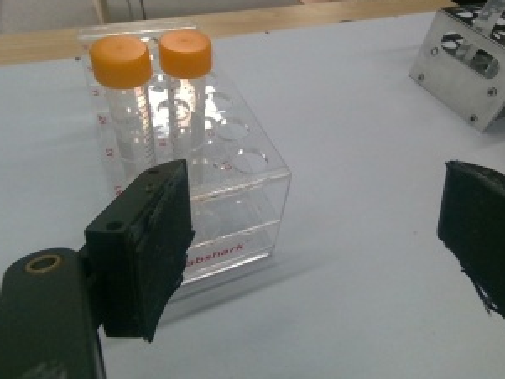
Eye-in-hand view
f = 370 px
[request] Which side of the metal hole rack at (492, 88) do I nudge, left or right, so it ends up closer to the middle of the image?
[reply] right
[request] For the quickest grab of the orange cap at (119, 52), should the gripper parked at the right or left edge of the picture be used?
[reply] left
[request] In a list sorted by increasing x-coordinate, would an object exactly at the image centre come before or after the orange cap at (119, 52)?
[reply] after
